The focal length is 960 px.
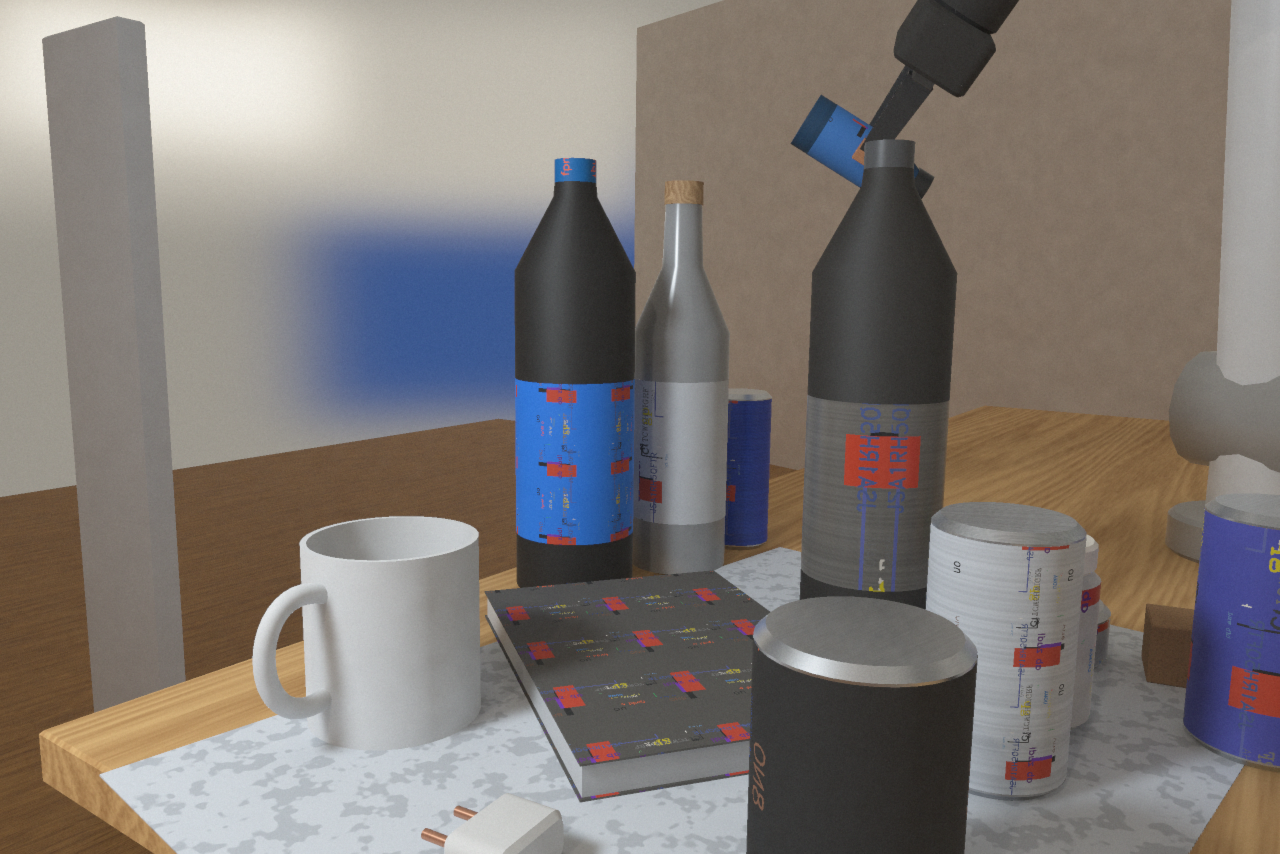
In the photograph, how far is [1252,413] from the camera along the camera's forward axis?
76.5 centimetres

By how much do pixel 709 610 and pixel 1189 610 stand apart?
0.287 m

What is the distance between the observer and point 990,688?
417mm

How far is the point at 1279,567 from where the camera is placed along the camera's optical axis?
439 millimetres

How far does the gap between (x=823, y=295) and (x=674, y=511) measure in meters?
0.229

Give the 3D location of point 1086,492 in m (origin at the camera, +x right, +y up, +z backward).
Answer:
(0.496, -0.073, -1.068)

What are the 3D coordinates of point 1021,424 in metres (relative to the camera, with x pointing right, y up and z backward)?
(0.629, 0.004, -1.585)

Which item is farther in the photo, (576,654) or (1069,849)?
(576,654)

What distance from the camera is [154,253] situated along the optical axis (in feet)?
5.014

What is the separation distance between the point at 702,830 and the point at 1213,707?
263 millimetres

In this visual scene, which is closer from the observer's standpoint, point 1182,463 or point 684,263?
point 684,263

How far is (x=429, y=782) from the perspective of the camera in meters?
0.435

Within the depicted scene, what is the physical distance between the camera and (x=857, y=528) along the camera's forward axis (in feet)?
1.916

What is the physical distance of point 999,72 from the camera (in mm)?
4013

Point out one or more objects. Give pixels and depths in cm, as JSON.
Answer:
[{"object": "plug", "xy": [503, 829], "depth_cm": 36.1}, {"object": "bottle", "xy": [574, 391], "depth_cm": 66.7}]

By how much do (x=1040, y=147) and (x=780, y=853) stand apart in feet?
13.523

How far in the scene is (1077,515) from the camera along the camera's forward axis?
96.0cm

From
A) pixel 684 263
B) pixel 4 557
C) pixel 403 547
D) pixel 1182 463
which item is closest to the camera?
pixel 403 547
